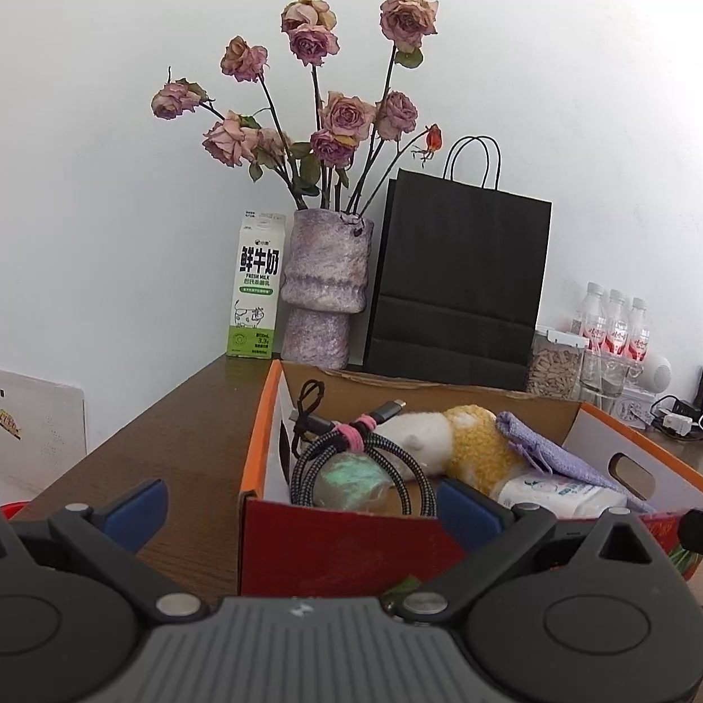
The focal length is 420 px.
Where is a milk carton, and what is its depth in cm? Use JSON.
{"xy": [257, 268], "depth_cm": 63.3}
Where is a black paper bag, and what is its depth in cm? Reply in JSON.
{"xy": [461, 255], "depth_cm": 58.3}
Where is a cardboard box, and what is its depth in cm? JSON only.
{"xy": [295, 551], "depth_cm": 15.6}
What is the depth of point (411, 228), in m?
0.586
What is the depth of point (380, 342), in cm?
62.0
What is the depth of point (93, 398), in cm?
83.8
